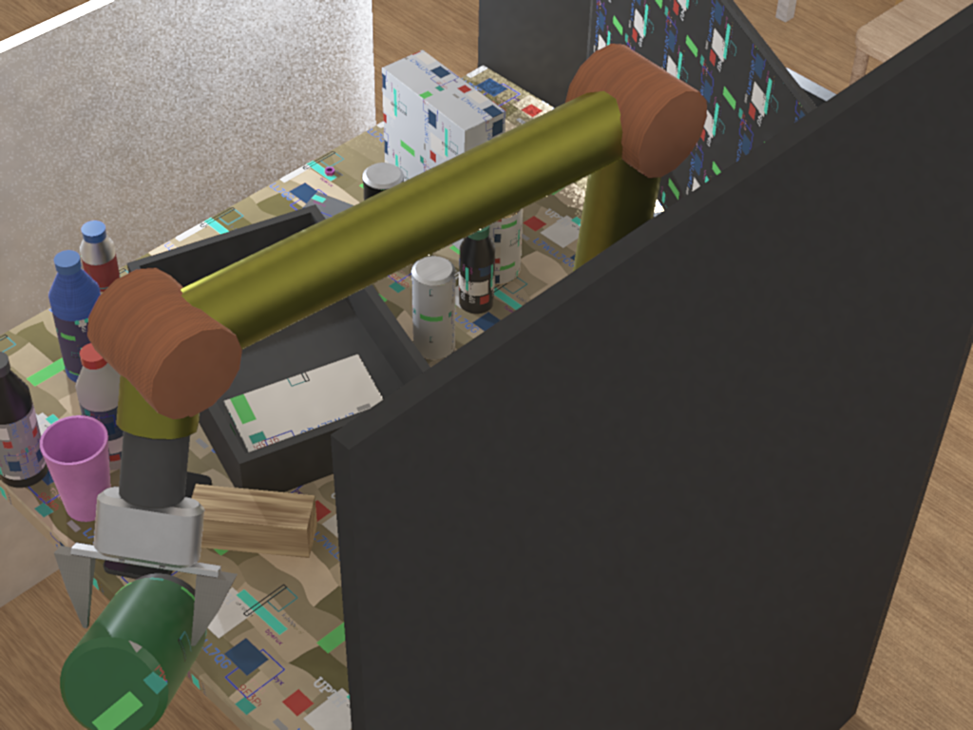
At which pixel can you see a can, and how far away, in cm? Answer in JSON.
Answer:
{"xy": [433, 307], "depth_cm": 202.6}

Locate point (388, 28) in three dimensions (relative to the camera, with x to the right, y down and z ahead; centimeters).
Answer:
(-24.3, -83.3, 410.6)

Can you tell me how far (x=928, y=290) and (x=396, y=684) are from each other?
825 millimetres

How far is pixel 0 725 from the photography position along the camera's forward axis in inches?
105.52

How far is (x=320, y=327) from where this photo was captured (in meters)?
2.13

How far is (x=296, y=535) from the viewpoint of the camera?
6.045 ft

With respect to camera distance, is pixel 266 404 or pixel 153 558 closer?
pixel 153 558

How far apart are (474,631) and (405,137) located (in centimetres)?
90.9

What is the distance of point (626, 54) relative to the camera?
1.46 meters

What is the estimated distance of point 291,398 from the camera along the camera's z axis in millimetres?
1974

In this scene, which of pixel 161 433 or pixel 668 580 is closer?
pixel 161 433

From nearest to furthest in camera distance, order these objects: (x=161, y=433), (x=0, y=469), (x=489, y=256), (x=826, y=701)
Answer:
(x=161, y=433), (x=0, y=469), (x=489, y=256), (x=826, y=701)

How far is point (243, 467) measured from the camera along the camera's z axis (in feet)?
6.15

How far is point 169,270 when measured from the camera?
2127mm

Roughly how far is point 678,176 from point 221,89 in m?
0.84

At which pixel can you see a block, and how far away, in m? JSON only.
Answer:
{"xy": [257, 521], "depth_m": 1.839}

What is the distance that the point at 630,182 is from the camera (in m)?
1.48

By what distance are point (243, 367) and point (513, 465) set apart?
768 millimetres

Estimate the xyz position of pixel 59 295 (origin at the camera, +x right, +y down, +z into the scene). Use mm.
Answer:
(-504, -82, 1962)
